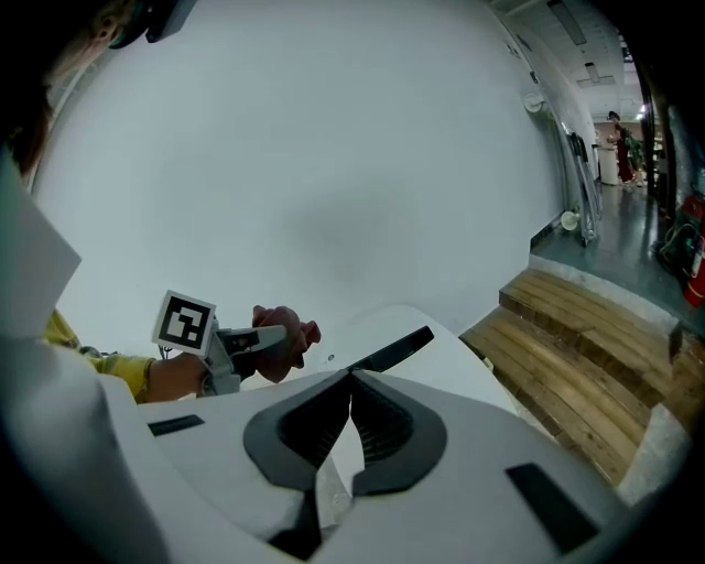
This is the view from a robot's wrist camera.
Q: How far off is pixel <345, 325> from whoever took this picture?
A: 61.2 centimeters
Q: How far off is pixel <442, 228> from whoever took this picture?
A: 56.6 centimeters
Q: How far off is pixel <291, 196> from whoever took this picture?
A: 43.4 centimeters
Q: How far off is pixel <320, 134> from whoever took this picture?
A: 38.5 centimeters
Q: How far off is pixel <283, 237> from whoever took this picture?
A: 46.9 centimeters
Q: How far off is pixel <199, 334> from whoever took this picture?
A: 15.0 centimeters
